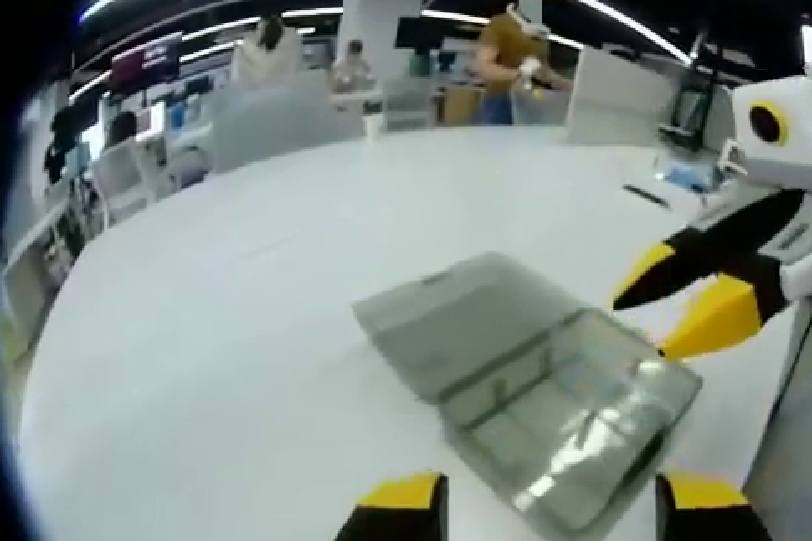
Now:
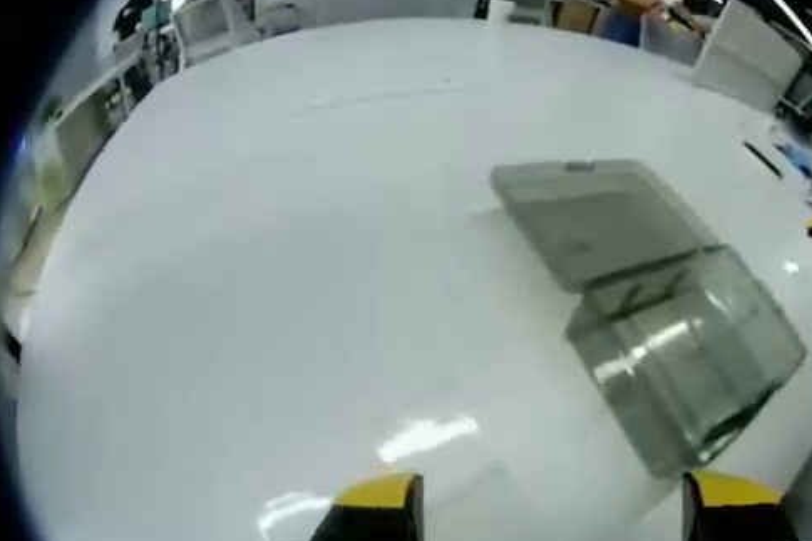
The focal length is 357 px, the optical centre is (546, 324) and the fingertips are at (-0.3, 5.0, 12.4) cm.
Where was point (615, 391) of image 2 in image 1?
[503, 482]
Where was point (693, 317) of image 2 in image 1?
[581, 384]
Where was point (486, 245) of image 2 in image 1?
[356, 381]
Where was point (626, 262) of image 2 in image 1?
[479, 362]
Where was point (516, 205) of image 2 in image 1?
[380, 333]
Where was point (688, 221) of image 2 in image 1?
[546, 297]
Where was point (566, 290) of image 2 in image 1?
[429, 405]
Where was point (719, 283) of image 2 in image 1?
[595, 345]
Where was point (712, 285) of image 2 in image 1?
[590, 349]
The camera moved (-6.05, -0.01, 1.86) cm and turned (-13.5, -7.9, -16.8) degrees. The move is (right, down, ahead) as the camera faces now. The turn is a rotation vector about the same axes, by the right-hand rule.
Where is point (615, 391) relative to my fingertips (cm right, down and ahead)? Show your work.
Match in image 1: (503, 482)
Lens distortion: too large to triangulate
Depth ≈ 19.9 cm
Right of the camera ≈ 4.0 cm
Down from the camera ≈ 3.8 cm
From the fingertips = (right, down, depth) − fingertips = (4.0, 3.8, 19.9) − (-0.3, 5.0, 12.4) = (4.3, -1.2, 7.5) cm
Would the fingertips close on that exact spot? no
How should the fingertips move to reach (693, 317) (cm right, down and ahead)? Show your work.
Match in image 1: (581, 384)
Lens distortion: too large to triangulate
Depth ≈ 27.1 cm
Right of the camera ≈ 12.0 cm
Down from the camera ≈ -0.6 cm
From the fingertips = (right, down, depth) − fingertips = (12.0, -0.6, 27.1) − (-0.3, 5.0, 12.4) = (12.3, -5.6, 14.7) cm
Would the fingertips close on that exact spot? no
